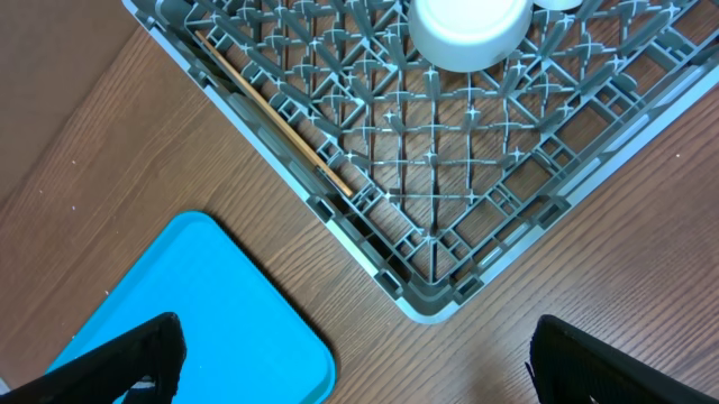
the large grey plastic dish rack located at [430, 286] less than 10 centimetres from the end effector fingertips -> no
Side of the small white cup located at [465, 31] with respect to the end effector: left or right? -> right
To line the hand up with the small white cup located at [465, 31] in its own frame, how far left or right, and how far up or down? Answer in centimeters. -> right 9.3 centimetres / up 7.4 centimetres
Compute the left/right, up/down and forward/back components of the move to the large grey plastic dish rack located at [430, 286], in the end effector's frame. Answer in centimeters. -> right 7.8 centimetres / down 17.5 centimetres / forward 24.6 centimetres
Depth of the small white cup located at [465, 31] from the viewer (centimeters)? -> approximately 31.5 centimetres
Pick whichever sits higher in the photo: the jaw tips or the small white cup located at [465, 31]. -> the small white cup located at [465, 31]
